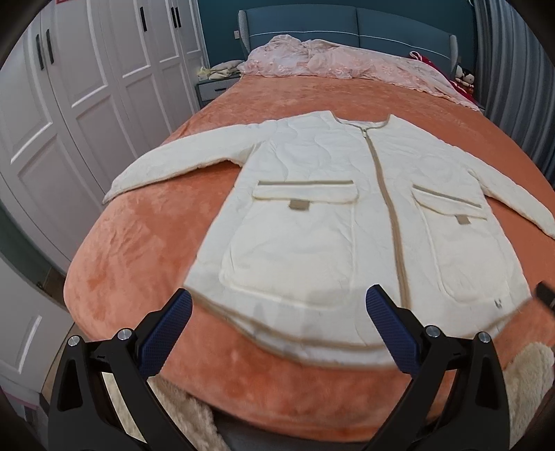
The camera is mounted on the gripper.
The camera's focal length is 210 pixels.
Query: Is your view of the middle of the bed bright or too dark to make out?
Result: Bright and clear
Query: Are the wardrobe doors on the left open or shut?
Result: Shut
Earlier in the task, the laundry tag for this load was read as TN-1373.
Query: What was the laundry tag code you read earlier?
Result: TN-1373
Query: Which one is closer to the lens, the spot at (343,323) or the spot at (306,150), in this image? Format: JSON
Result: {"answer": "spot at (343,323)"}
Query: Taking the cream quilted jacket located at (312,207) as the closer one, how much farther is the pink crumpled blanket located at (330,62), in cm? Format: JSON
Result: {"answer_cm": 73.4}
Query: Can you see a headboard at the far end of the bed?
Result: Yes, there is a blue-grey headboard at the far end of the bed.
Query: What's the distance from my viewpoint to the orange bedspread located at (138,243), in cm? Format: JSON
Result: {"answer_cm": 29.8}
